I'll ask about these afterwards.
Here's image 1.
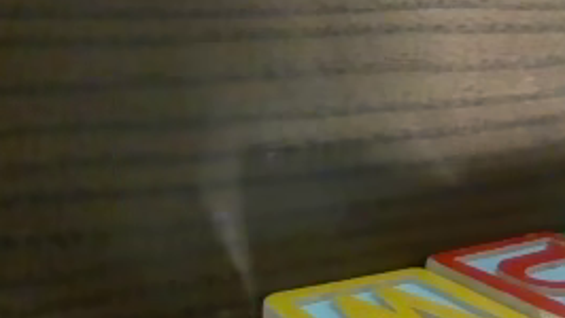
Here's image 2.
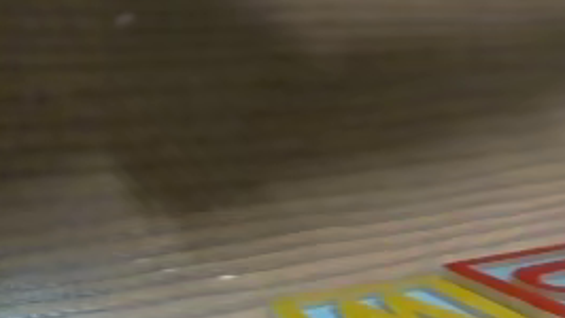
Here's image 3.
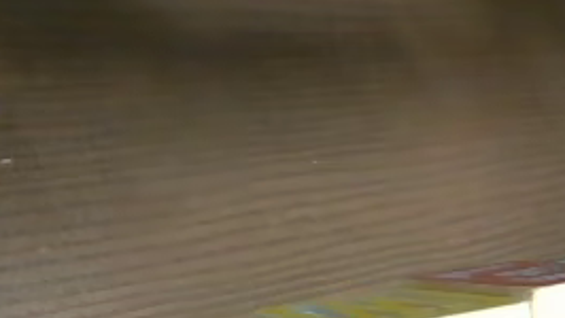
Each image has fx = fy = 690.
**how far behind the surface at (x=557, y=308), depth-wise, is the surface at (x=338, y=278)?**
approx. 0.150 m

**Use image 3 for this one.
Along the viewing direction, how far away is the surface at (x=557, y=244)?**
approx. 0.330 m

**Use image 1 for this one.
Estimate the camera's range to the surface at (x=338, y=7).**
approx. 0.101 m

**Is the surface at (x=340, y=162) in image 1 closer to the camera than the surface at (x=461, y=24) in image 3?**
yes

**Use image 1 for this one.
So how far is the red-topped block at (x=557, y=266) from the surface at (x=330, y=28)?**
approx. 0.053 m

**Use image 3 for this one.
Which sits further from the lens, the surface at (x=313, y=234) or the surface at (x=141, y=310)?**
the surface at (x=313, y=234)

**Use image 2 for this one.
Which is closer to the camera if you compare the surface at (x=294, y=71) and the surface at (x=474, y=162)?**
the surface at (x=294, y=71)

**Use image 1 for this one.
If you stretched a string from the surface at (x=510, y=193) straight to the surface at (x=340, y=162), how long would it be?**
approx. 0.037 m

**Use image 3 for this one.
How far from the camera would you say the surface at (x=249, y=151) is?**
approx. 0.232 m

